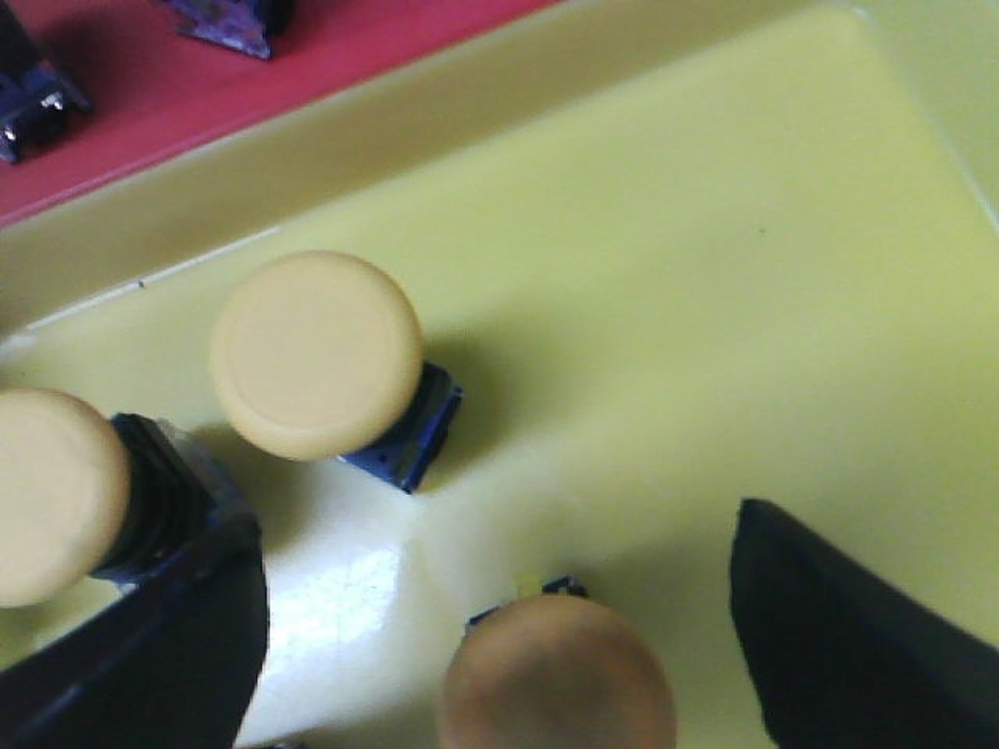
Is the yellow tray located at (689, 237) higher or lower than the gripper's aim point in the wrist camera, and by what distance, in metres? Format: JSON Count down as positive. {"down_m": -0.025}
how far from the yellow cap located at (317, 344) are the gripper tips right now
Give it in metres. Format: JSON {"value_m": 0.052}
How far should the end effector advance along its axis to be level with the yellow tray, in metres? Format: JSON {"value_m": 0.121}
